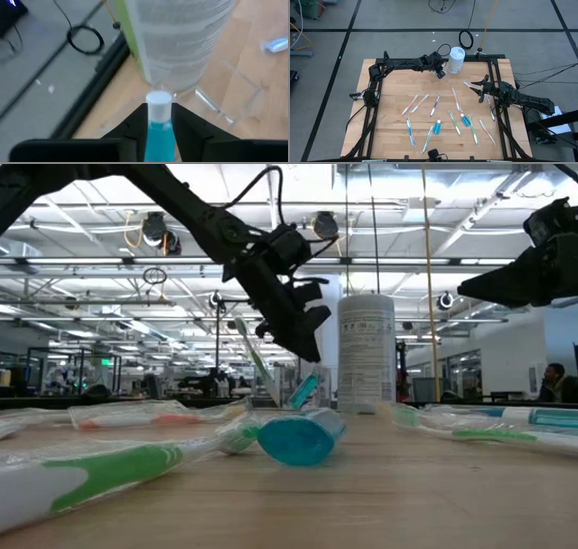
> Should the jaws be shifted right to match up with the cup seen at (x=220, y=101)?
yes
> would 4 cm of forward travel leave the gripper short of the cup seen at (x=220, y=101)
yes
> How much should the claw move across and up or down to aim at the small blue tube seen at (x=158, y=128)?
right: 0.1 cm and down: 2.0 cm
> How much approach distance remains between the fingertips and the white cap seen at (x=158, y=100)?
0.8 cm
